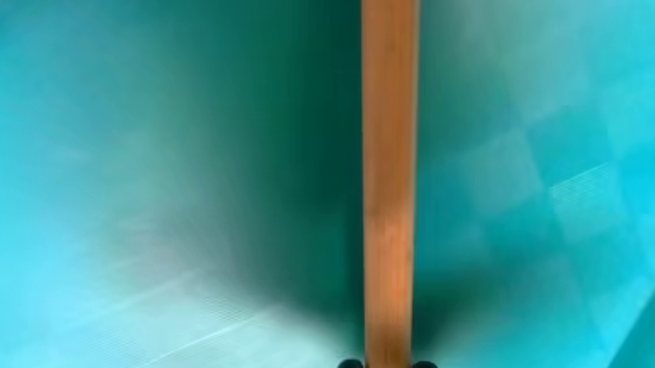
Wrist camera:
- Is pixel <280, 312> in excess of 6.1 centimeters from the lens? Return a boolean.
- true
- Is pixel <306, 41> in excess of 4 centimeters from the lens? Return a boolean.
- true
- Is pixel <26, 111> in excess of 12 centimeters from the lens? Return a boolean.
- false
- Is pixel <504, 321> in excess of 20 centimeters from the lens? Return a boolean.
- false
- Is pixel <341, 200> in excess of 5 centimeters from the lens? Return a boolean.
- true
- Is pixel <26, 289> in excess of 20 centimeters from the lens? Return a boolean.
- false
